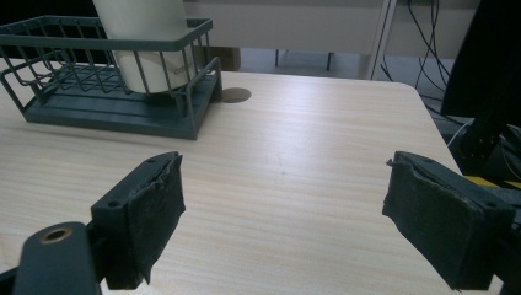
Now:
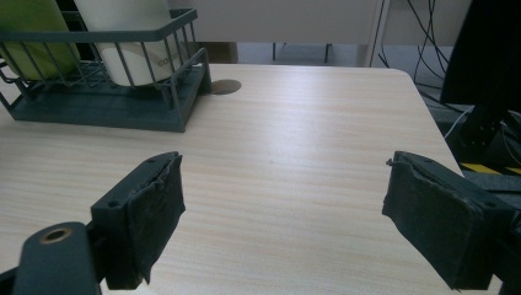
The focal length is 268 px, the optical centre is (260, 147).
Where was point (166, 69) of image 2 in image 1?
[181, 77]
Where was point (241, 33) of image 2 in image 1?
[245, 39]
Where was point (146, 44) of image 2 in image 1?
[165, 54]
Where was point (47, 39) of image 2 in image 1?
[67, 46]
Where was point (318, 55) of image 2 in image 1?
[320, 63]
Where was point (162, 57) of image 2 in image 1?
[178, 65]
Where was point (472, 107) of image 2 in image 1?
[472, 120]
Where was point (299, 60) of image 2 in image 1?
[301, 68]
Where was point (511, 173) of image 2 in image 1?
[510, 187]
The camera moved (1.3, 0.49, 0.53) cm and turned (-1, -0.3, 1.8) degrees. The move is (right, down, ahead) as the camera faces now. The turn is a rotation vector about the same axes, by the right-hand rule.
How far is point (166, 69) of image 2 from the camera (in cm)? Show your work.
Match in image 1: (181, 77)
Lens distortion: small
Without the rotation = (181, 77) rotated by (1, 0.3, -1.8) degrees = (180, 75)
Disparity in x = 180 - 166 = 14 px
Pixels from centre = 180 - 260 = -80 px
Depth = (focal length * move right - pixels from centre * move ahead) / disparity = (268 * 1.3 - (-80) * 0.53) / 14 = (348.4 - (-42.4)) / 14 = 390.8 / 14 = 27.9 cm
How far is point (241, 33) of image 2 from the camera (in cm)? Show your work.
Match in image 1: (245, 39)
Lens distortion: small
Without the rotation = (245, 39) rotated by (1, 0.3, -1.8) degrees = (243, 34)
Disparity in x = 243 - 241 = 2 px, too small to triangulate
Estimated depth: about 155.8 cm
